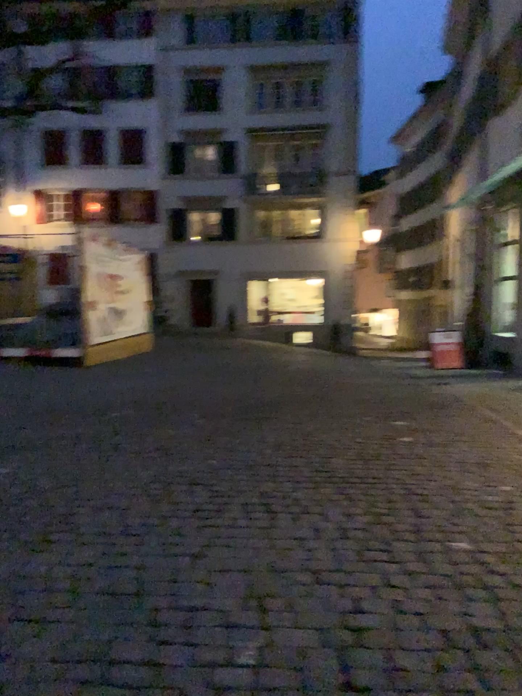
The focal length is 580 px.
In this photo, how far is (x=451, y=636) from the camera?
2.27 m

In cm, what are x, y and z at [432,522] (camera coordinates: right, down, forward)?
(103, 108, 344)

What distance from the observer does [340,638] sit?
2238 mm

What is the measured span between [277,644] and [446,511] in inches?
70.7

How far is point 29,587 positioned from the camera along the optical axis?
8.48 ft

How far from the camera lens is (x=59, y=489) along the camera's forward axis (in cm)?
387

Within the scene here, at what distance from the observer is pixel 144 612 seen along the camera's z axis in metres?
2.41

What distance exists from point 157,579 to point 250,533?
2.31 feet

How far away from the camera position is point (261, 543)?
311cm

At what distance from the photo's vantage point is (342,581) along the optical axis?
2691mm

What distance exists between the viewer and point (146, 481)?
4121 mm

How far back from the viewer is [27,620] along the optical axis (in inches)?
91.8

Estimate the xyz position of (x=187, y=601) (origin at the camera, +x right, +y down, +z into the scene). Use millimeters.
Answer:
(-314, 1132, 2506)

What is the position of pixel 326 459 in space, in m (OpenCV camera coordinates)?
(0.55, 0.99, 4.78)

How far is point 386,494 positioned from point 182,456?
173 centimetres
